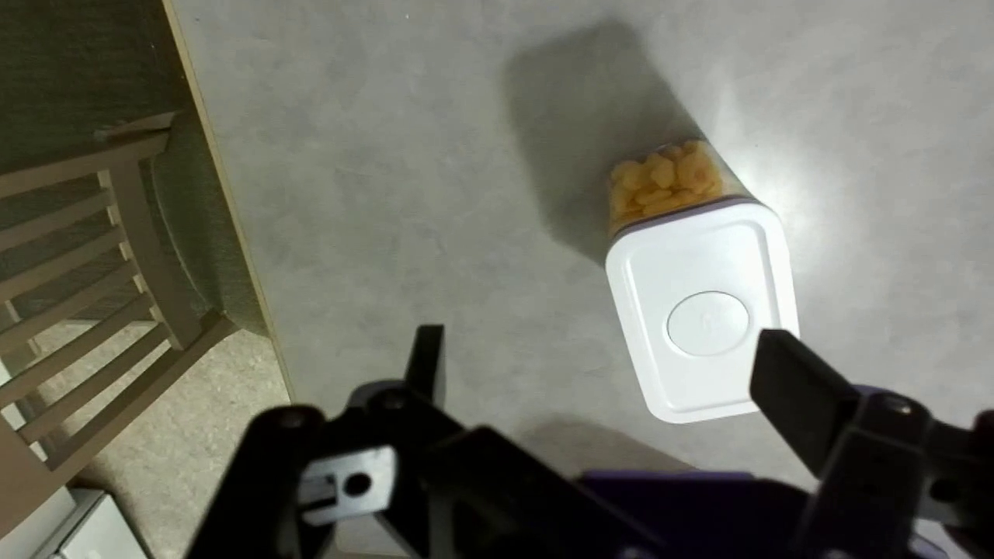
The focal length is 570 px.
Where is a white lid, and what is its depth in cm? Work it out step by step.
Location: (699, 262)
Edges: (624, 336), (793, 291)
Span in the image = √((793 - 624)² + (336 - 291)²) = 175 px
Real span ≈ 10.7 cm
Distance from the camera = focal length · real span / span in the image = 570 · 10.7 / 175 = 34.9 cm
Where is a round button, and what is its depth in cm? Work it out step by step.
Location: (709, 317)
Edges: (667, 323), (748, 323)
Span in the image = 748 - 667 = 81 px
Real span ≈ 5.1 cm
Distance from the camera = focal length · real span / span in the image = 570 · 5.1 / 81 = 35.9 cm
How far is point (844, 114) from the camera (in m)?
0.45
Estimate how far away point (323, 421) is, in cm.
10.9
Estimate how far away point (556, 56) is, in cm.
45.7
